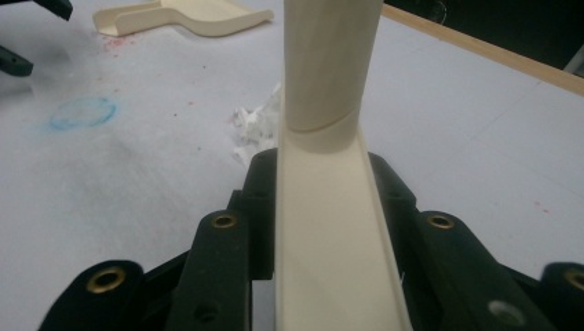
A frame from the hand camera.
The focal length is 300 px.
Prompt: How far is pixel (54, 66) from where the picture was taken? Give it in mm. A rough figure will do. Leave out the unit.
Response: 293

Prompt: Tell me which of pixel (433, 98) and pixel (554, 189) is more distant from the lens.
Response: pixel (433, 98)

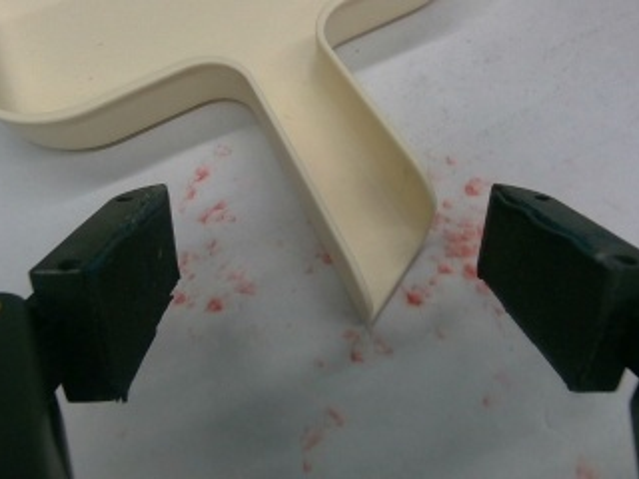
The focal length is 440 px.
Prompt: How far is pixel (522, 342) from where the picture was taken? Give it in mm. A rough figure will do. Leave out the unit.
Response: 109

Prompt: Tell me which of pixel (632, 284) and pixel (486, 114) is more distant from the lens.
Response: pixel (486, 114)

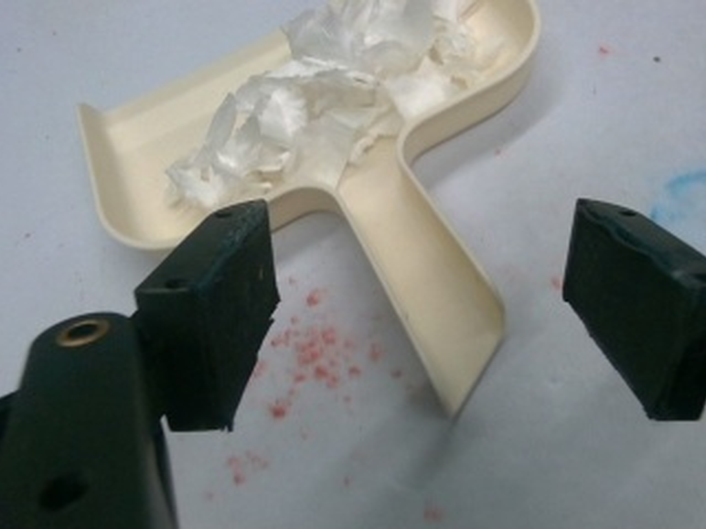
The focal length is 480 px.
Prompt: How far is pixel (437, 393) from where the picture was taken? Give it in mm. A rough figure will do. Leave out the unit.
Response: 138

Prompt: Tell me which of pixel (671, 406) and pixel (301, 325) is more distant from the lens.
Response: pixel (301, 325)

